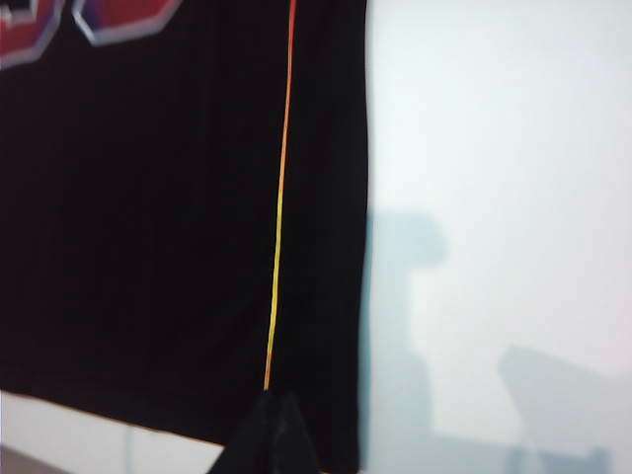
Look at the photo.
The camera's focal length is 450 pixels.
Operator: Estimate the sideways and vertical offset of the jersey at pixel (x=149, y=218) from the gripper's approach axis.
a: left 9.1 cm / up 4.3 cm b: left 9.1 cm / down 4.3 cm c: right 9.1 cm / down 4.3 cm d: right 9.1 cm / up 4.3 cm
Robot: b: left 9.1 cm / down 4.3 cm
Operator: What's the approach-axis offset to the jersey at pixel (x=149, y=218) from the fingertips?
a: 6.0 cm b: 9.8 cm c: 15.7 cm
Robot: c: 15.7 cm
